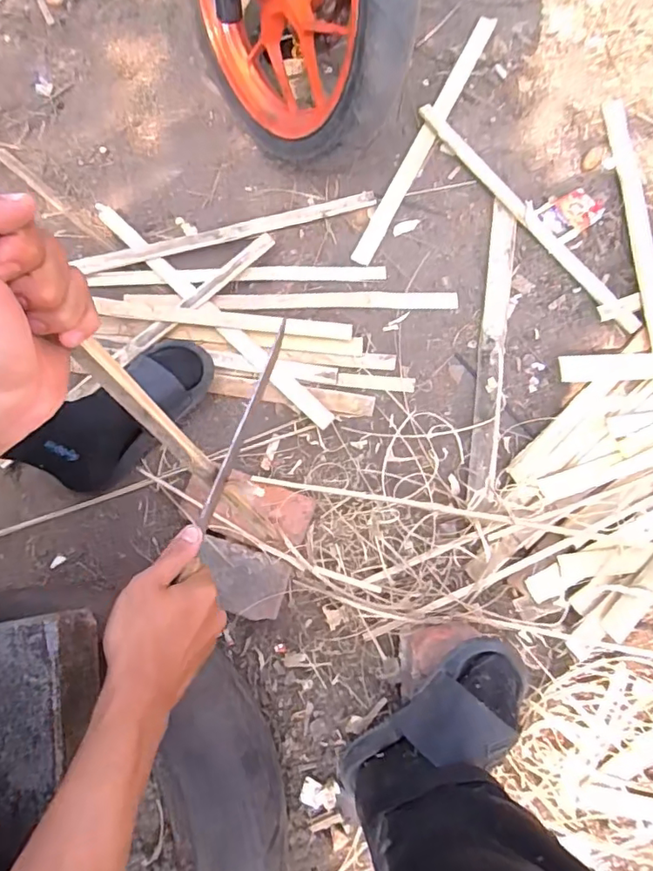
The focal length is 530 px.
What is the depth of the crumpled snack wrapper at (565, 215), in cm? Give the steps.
Edge pixels: (556, 237), (601, 201)
Physical span ~ 9.2 cm
Span in the image = sqrt((601 - 556)**2 + (237 - 201)**2) = 58 px
Depth = focal length * physical span / span in the image = 530 * 9.2 / 58 = 84.1 cm
